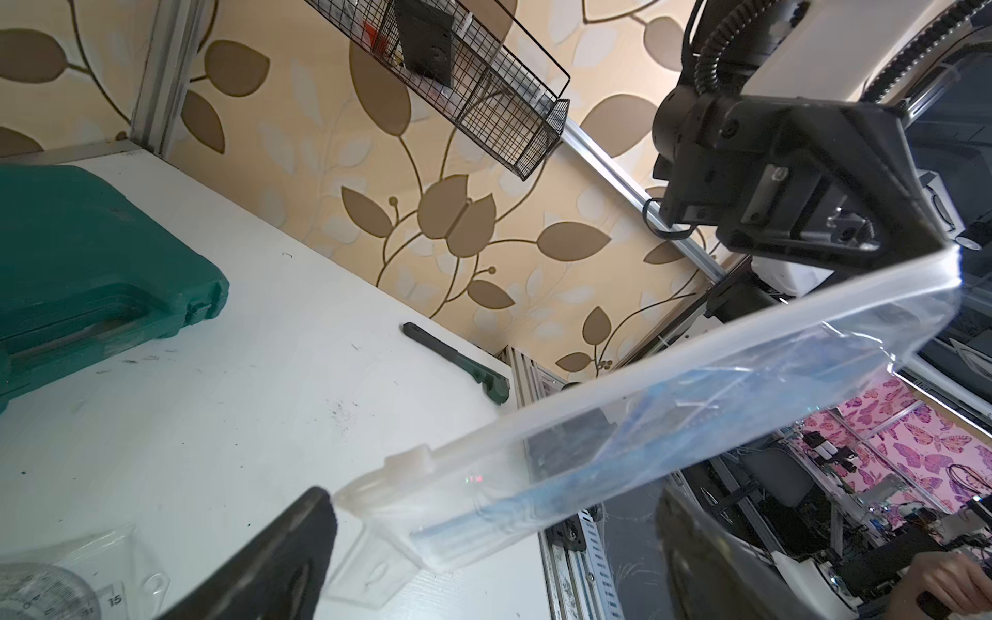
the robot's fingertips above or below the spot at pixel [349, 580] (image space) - above
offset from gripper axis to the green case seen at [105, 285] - 330 mm left / 27 mm down
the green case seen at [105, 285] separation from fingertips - 391 mm
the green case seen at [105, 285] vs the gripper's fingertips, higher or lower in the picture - higher
